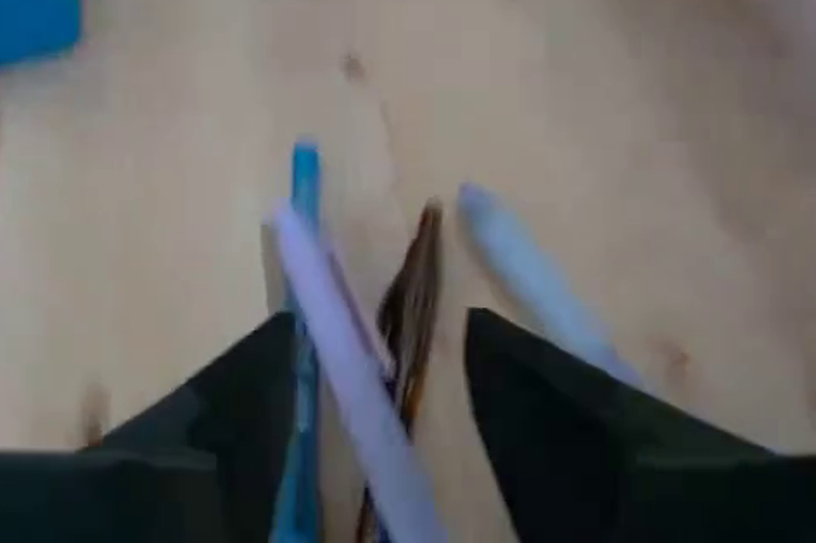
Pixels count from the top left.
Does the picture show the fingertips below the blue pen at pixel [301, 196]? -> Yes.
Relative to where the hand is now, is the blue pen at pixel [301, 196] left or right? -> Left for the blue pen at pixel [301, 196].
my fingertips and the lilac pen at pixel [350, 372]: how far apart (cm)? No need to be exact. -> About 3 cm from the lilac pen at pixel [350, 372].
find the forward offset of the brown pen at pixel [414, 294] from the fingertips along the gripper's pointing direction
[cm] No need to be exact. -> That'd be 4 cm.
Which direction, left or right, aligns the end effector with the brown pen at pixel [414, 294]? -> That's right.
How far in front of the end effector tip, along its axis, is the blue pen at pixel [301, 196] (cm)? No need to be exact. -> Estimated 7 cm.
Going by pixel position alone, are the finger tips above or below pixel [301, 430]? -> The finger tips appear above pixel [301, 430] in the shot.
